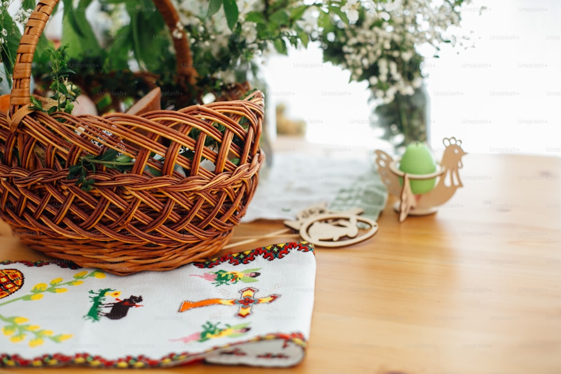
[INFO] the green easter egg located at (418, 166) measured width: 1.6 inches
